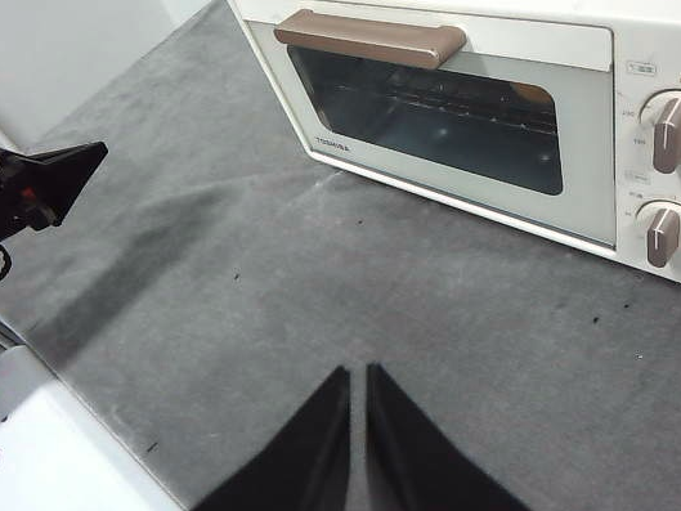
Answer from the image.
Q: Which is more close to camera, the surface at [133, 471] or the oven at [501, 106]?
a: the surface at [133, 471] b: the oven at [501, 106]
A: b
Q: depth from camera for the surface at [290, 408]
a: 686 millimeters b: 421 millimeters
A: b
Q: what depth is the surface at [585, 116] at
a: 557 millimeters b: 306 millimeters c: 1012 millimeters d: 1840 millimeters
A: b
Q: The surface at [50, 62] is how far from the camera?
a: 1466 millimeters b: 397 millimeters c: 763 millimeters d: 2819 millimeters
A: a
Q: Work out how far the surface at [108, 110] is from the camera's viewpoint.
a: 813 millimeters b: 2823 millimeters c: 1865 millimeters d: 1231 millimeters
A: a
